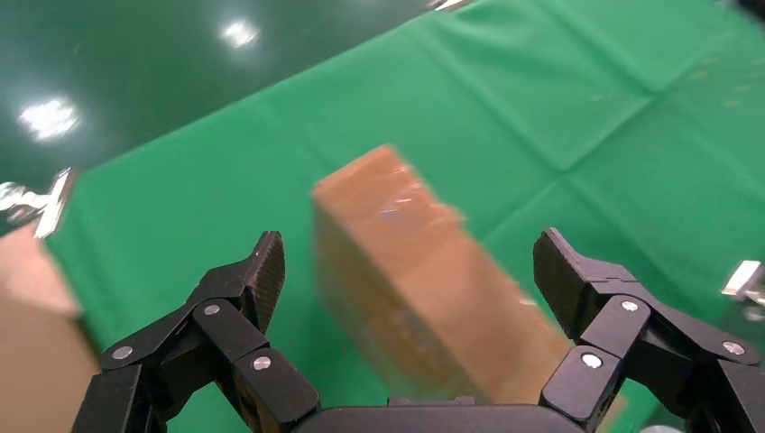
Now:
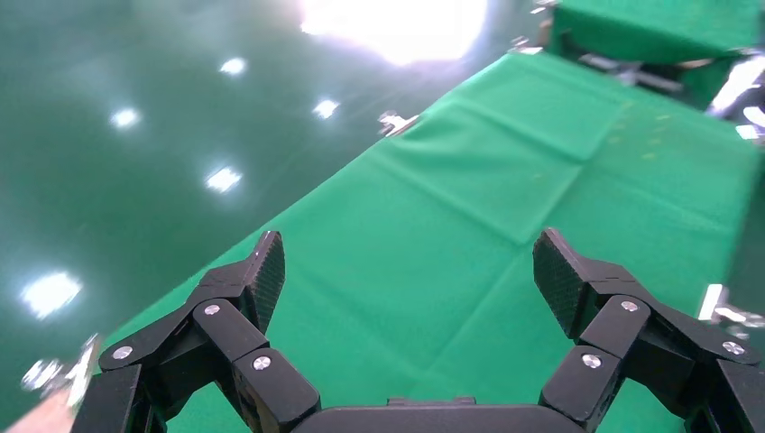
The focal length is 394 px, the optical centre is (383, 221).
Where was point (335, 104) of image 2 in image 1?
out of view
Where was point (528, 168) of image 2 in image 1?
[589, 85]
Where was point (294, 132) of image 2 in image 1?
out of view
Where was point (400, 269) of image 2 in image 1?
[422, 168]
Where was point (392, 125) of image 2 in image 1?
[444, 0]
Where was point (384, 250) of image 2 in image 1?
[408, 144]
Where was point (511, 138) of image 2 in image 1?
[580, 45]
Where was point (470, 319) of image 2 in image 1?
[485, 239]
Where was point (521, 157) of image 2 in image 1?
[585, 71]
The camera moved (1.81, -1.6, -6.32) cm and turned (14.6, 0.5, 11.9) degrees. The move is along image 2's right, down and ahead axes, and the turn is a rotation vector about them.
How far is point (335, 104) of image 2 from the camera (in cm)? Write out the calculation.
In image 1: out of view, so can't triangulate
Depth by eye ≈ 77.8 cm
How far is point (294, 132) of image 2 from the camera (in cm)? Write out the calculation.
In image 1: out of view, so can't triangulate
Depth by eye ≈ 71.2 cm
